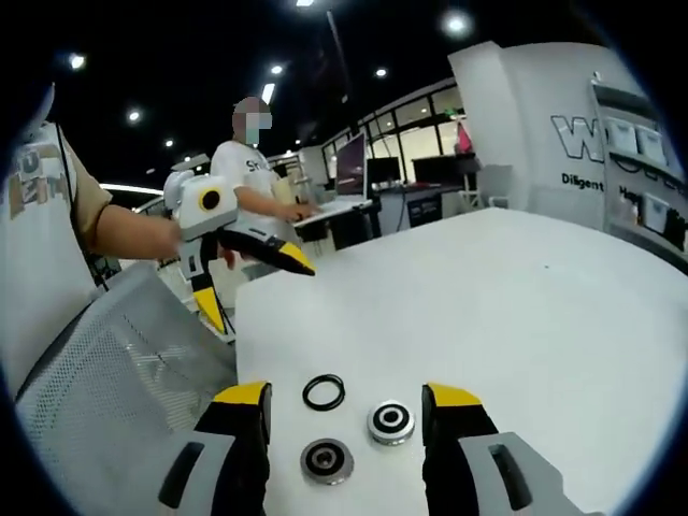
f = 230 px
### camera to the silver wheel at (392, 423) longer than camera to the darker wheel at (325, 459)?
Yes.

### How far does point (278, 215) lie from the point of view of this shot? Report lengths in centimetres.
68.1 centimetres.

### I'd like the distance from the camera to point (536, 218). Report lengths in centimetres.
63.0 centimetres.

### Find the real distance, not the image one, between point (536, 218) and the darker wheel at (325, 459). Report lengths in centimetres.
96.7 centimetres.

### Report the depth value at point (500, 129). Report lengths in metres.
1.465 metres.

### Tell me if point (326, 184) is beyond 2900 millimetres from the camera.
Yes.

